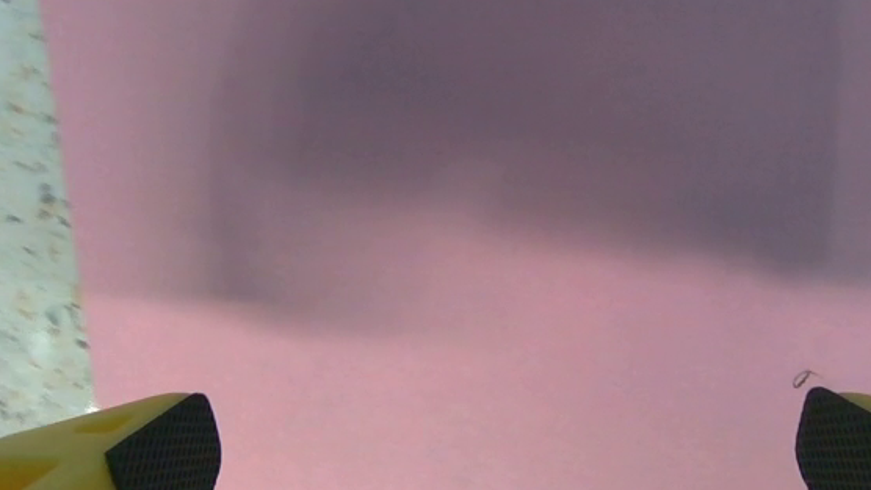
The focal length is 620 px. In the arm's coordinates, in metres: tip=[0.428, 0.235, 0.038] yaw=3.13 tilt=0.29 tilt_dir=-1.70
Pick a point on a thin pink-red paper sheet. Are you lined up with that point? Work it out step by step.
Thin pink-red paper sheet: at (495, 237)
Where the gripper would land: (503, 348)
Error right in the picture ≈ -0.001 m
Error up in the picture ≈ 0.023 m
Picture right, in the arm's axes = (cos(yaw), sin(yaw)) = (cos(3.13), sin(3.13)) = (-1.000, 0.012)
Picture up, in the arm's axes = (-sin(yaw), cos(yaw)) = (-0.012, -1.000)
Move = error right × picture right + error up × picture up = -0.001 × (-1.000, 0.012) + 0.023 × (-0.012, -1.000) = (0.001, -0.023) m
New position = tip + move = (0.428, 0.235) + (0.001, -0.023) = (0.429, 0.212) m
Length of the move = √(0.001² + (-0.023)²) = 0.023 m
Lined up (within 0.02 m)? 0.023 ≥ 0.02, so no
